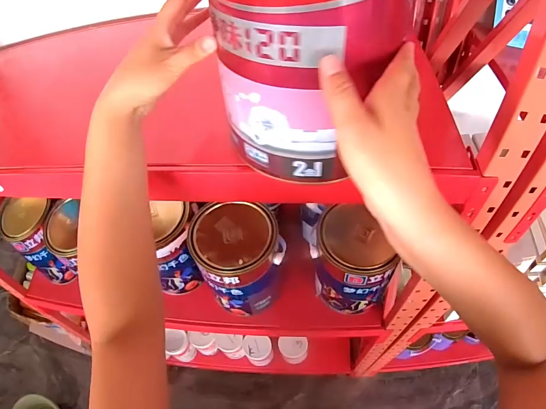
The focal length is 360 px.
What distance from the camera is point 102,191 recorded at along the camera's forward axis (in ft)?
0.96

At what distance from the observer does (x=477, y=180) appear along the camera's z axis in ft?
1.13

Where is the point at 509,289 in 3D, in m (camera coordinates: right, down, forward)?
(0.176, 0.067, 0.226)

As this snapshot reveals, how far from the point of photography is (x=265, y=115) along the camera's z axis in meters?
0.29

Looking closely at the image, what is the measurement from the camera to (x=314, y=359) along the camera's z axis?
53.74 inches

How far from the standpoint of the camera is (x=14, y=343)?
5.124ft

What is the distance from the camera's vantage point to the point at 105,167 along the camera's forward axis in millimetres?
293

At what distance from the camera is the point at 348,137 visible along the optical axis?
0.687ft

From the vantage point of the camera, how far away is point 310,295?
0.85 meters

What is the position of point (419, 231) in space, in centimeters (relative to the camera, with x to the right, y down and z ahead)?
(9.0, 1.7, 21.0)

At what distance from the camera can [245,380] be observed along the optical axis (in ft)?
4.60
